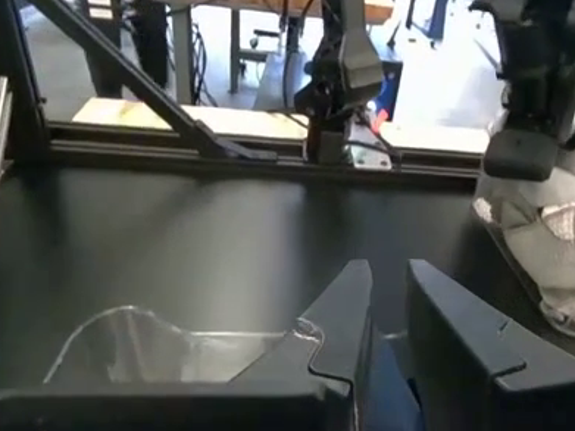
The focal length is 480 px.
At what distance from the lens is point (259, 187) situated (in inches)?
23.59

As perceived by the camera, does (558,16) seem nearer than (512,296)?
Yes

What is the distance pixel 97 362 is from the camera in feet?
0.984

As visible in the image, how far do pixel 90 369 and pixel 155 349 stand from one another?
3.7cm

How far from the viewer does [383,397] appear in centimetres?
26.7

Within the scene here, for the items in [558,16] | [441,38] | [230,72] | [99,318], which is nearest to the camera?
[99,318]

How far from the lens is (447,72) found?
3.351 meters

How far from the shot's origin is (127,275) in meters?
0.469

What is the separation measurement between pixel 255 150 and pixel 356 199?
0.145 m

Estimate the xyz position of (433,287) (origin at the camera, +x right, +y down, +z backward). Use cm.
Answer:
(2.7, 1.3, -8.7)

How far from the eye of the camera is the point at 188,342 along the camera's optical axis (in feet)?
1.039

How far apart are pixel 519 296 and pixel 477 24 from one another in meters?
4.290

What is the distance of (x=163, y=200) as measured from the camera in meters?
0.567

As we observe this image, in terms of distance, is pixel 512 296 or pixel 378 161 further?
pixel 378 161

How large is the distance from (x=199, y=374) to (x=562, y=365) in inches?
11.90

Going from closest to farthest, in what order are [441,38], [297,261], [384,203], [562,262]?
[562,262], [297,261], [384,203], [441,38]

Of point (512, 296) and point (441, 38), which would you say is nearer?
point (512, 296)

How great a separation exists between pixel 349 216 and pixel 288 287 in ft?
0.450

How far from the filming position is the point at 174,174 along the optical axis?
613 millimetres

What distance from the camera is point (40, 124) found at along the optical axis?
0.592 m

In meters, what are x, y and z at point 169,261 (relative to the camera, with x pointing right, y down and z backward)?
(-0.112, 0.044, -0.486)

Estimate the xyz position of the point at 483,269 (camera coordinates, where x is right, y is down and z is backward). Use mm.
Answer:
(211, 59, -494)

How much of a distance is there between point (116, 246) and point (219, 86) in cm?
225.1
